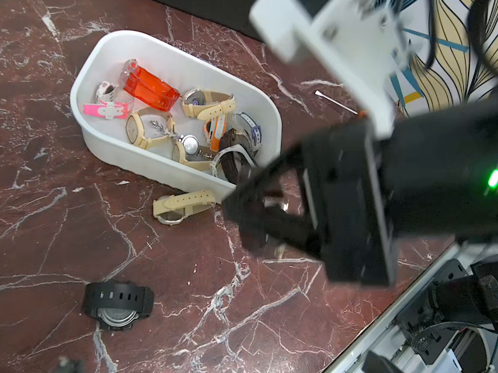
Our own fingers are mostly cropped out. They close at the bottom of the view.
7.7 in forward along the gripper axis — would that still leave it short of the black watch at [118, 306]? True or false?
False

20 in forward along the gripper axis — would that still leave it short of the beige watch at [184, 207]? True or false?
False

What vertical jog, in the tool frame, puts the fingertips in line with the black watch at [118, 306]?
Down 90 mm

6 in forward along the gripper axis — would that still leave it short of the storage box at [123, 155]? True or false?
True

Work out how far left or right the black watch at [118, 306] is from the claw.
Left 87 mm

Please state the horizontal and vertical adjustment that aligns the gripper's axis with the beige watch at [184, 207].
Left 48 mm; down 78 mm

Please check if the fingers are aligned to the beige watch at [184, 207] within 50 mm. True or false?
False

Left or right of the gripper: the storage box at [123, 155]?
Left

